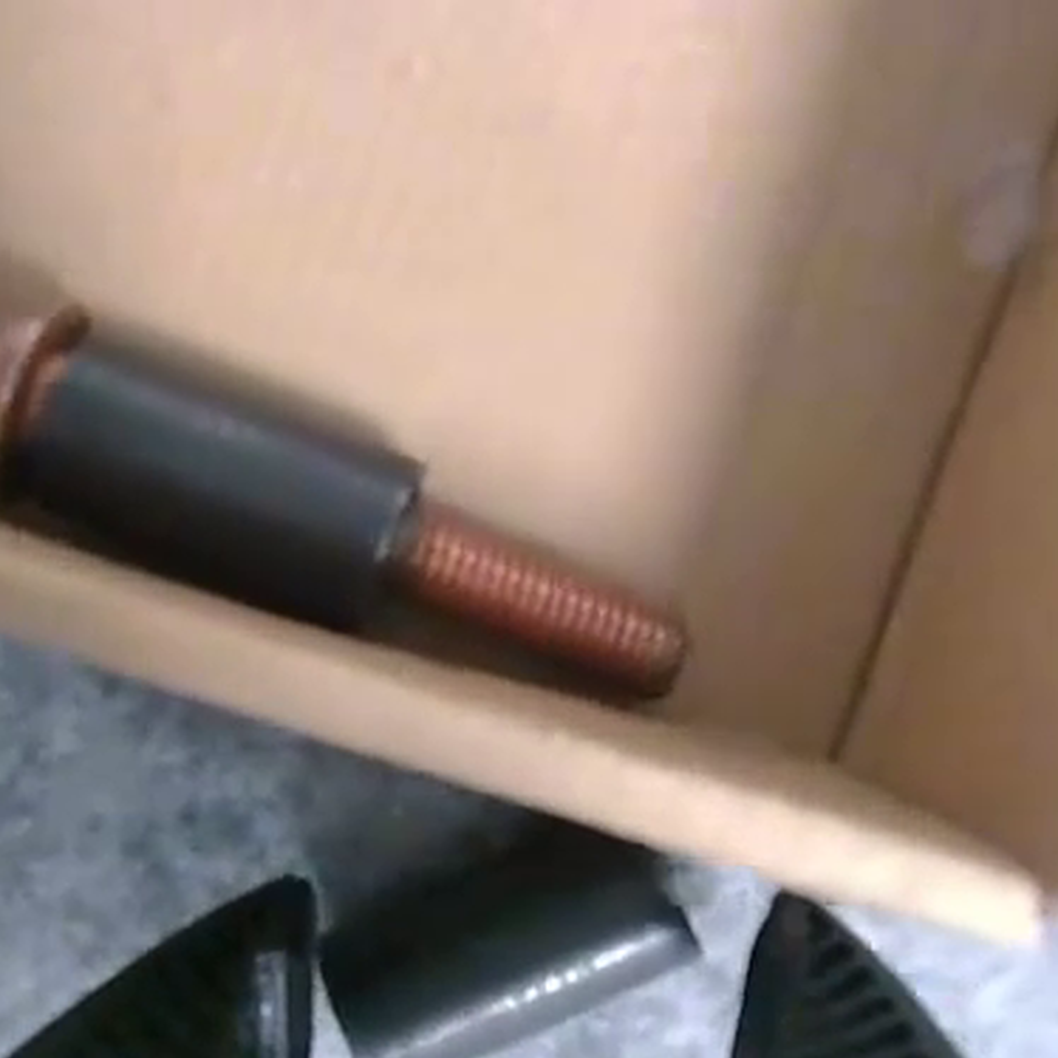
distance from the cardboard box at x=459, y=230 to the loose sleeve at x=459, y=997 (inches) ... 3.1
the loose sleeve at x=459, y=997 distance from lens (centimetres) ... 12.5
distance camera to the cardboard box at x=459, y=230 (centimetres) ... 13.2
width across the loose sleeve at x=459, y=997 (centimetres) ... 1.9
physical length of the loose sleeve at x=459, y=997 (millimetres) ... 36
